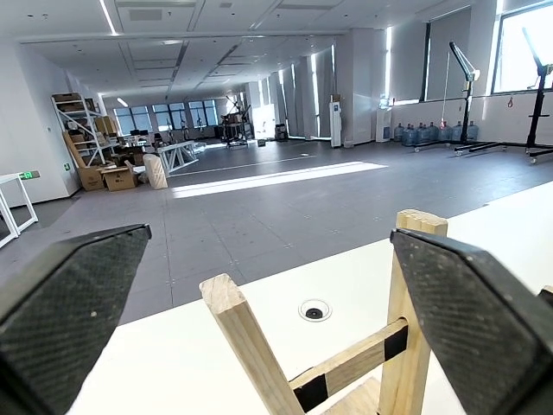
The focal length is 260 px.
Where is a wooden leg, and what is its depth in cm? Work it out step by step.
Position in the image: (229, 307)
Opposite edges: (237, 356), (265, 340)
Size in pixels = √((265 - 237)² + (356 - 340)²) = 32 px
Actual size ≈ 1.7 cm
Depth = focal length × actual size / size in pixels = 260 × 1.7 / 32 = 13.8 cm
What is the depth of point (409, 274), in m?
0.083
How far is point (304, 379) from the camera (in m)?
0.183
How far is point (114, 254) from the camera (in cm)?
7.6
